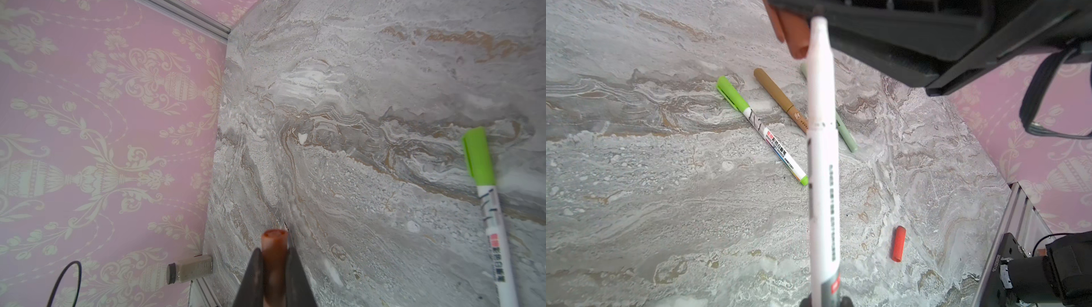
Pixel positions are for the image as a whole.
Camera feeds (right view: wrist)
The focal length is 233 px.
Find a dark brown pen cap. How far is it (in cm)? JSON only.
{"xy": [792, 33], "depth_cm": 9.3}
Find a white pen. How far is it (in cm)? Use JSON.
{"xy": [822, 153], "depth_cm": 7.0}
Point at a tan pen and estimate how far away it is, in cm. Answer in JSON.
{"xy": [781, 99], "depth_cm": 28.1}
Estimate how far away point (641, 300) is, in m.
0.160
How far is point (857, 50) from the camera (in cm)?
10.6
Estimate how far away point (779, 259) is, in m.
0.218
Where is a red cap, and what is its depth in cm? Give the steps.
Position in the image: (898, 243)
Edges: (894, 261), (900, 225)
Size in the image = sqrt((900 - 894)^2 + (261 - 225)^2) = 36 px
Real size: about 4.4 cm
Depth = focal length * real size / size in the image = 233 * 4.4 / 36 = 28.5 cm
